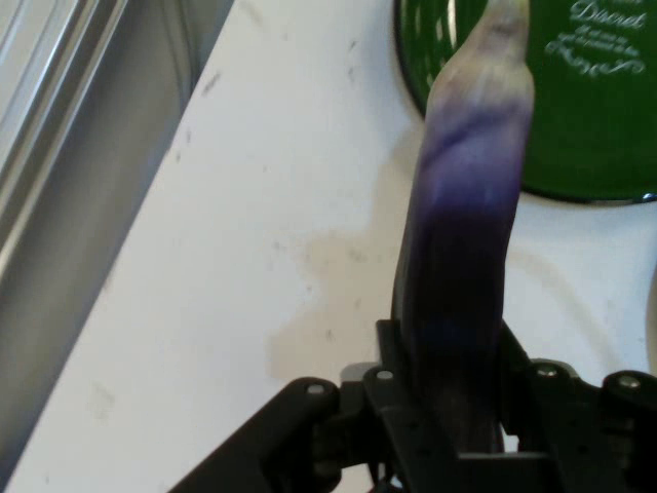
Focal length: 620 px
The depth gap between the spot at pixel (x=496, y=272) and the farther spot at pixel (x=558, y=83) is 20 centimetres.
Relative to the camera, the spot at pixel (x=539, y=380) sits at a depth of 13 centimetres.
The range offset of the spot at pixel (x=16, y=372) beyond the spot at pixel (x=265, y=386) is 9 centimetres.
